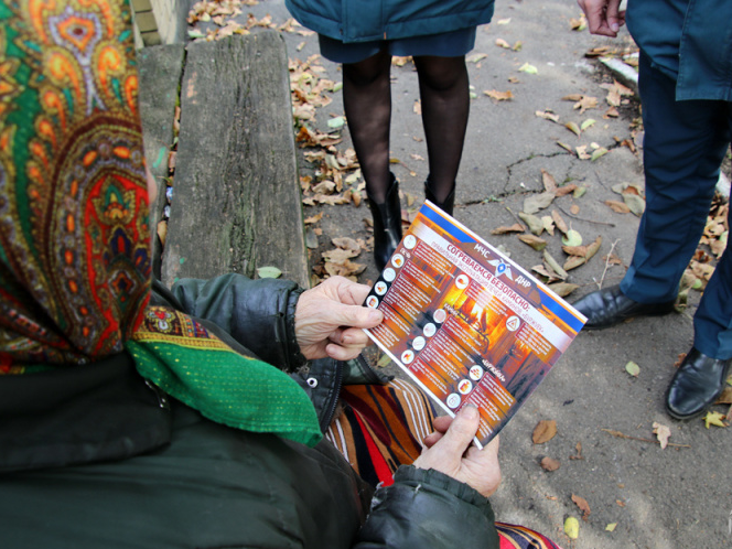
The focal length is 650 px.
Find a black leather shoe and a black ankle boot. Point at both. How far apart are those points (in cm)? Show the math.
Black leather shoe: at (616, 308), depth ≈ 151.0 cm
Black ankle boot: at (386, 224), depth ≈ 160.8 cm
Offset in the image plane ≈ 57.4 cm
Depth offset = 160.8 - 151.0 = 9.8 cm
Distance = sqrt(offset in the image plane^2 + depth offset^2) = sqrt(57.4^2 + 9.8^2) = 58.2 cm
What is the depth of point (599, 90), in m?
2.288
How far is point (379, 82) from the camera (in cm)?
143.4
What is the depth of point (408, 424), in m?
1.030
